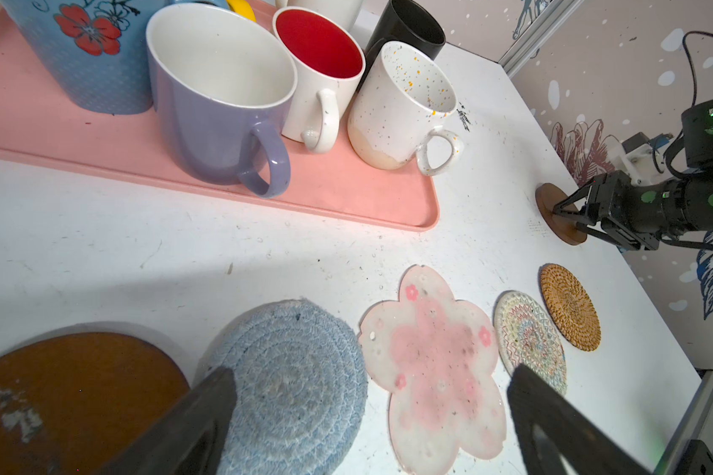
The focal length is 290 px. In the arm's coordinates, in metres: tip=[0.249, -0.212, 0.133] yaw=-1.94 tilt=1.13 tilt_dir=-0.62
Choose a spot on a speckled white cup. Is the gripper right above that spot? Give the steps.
Speckled white cup: at (404, 105)
Going straight down, the gripper lands at: (280, 402)
Gap right in the image ≈ 0.054 m
Gap up in the image ≈ 0.205 m
Image right, in the arm's axes = (cos(yaw), sin(yaw)) = (cos(-1.94), sin(-1.94)) = (-0.361, -0.933)
Image up, in the arm's axes = (-sin(yaw), cos(yaw)) = (0.933, -0.361)
Move = gap right × image right + gap up × image up = 0.054 × (-0.361, -0.933) + 0.205 × (0.933, -0.361) = (0.172, -0.124) m
Goal = tip + move = (0.249, -0.212) + (0.172, -0.124) = (0.421, -0.336) m
Distance to move = √(0.172² + (-0.124)²) = 0.212 m
Lined up (within 0.02 m)? 0.212 ≥ 0.02, so no
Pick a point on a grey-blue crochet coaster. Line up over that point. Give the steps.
Grey-blue crochet coaster: at (291, 350)
Going straight down, the gripper lands at: (280, 402)
Gap right in the image ≈ 0.003 m
Gap up in the image ≈ 0.029 m
Image right, in the arm's axes = (cos(yaw), sin(yaw)) = (cos(-1.94), sin(-1.94)) = (-0.361, -0.933)
Image up, in the arm's axes = (-sin(yaw), cos(yaw)) = (0.933, -0.361)
Move = gap right × image right + gap up × image up = 0.003 × (-0.361, -0.933) + 0.029 × (0.933, -0.361) = (0.026, -0.013) m
Goal = tip + move = (0.249, -0.212) + (0.026, -0.013) = (0.275, -0.225) m
Distance to move = √(0.026² + (-0.013)²) = 0.029 m
Lined up before moving (within 0.02 m)? 0.029 ≥ 0.02, so no
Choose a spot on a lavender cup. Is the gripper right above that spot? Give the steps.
Lavender cup: at (223, 75)
Going straight down, the gripper lands at: (280, 402)
Gap right in the image ≈ -0.090 m
Gap up in the image ≈ 0.207 m
Image right, in the arm's axes = (cos(yaw), sin(yaw)) = (cos(-1.94), sin(-1.94)) = (-0.361, -0.933)
Image up, in the arm's axes = (-sin(yaw), cos(yaw)) = (0.933, -0.361)
Move = gap right × image right + gap up × image up = -0.090 × (-0.361, -0.933) + 0.207 × (0.933, -0.361) = (0.226, 0.009) m
Goal = tip + move = (0.249, -0.212) + (0.226, 0.009) = (0.475, -0.203) m
Distance to move = √(0.226² + 0.009²) = 0.226 m
Lined up (within 0.02 m)? 0.226 ≥ 0.02, so no
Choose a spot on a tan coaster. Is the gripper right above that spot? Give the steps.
Tan coaster: at (570, 308)
Going straight down, the gripper lands at: (280, 402)
Gap right in the image ≈ 0.365 m
Gap up in the image ≈ 0.104 m
Image right, in the arm's axes = (cos(yaw), sin(yaw)) = (cos(-1.94), sin(-1.94)) = (-0.361, -0.933)
Image up, in the arm's axes = (-sin(yaw), cos(yaw)) = (0.933, -0.361)
Move = gap right × image right + gap up × image up = 0.365 × (-0.361, -0.933) + 0.104 × (0.933, -0.361) = (-0.035, -0.378) m
Goal = tip + move = (0.249, -0.212) + (-0.035, -0.378) = (0.214, -0.590) m
Distance to move = √((-0.035)² + (-0.378)²) = 0.380 m
Lined up (within 0.02 m)? 0.380 ≥ 0.02, so no
